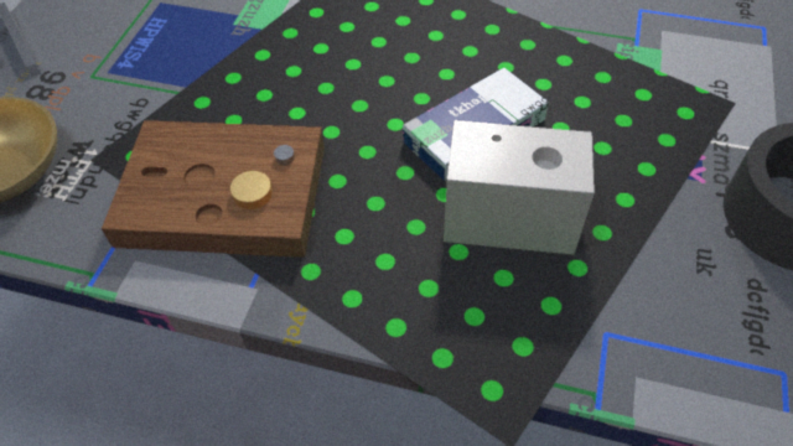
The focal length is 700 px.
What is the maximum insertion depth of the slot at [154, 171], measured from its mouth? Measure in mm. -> 7
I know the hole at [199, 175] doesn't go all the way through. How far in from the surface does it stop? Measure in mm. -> 4
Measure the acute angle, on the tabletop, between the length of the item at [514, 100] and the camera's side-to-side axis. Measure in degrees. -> 37
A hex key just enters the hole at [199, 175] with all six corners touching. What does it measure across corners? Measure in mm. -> 23
